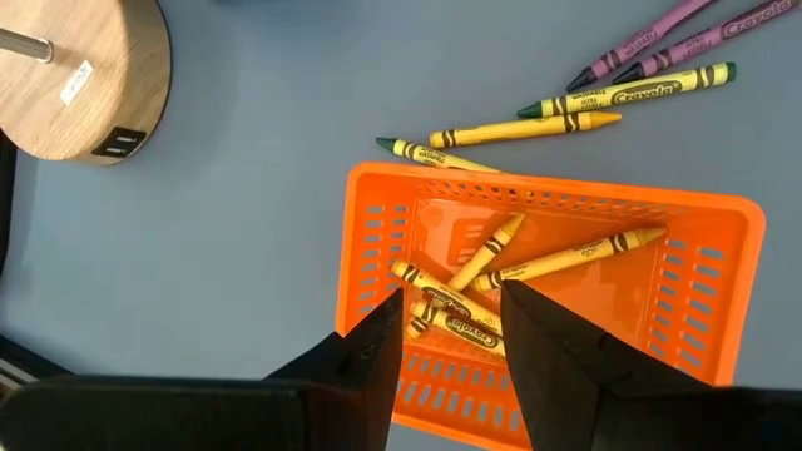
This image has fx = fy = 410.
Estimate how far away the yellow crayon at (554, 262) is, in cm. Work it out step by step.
Physical size ≈ 9.4 cm
Endpoints: (472, 287), (665, 229)
Size in pixels = √((665 - 472)² + (287 - 229)²) = 202 px
Depth = focal length × physical size / size in pixels = 410 × 9.4 / 202 = 19.1 cm
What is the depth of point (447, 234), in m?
0.223
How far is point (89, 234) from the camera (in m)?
0.311
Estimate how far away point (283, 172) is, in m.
0.254
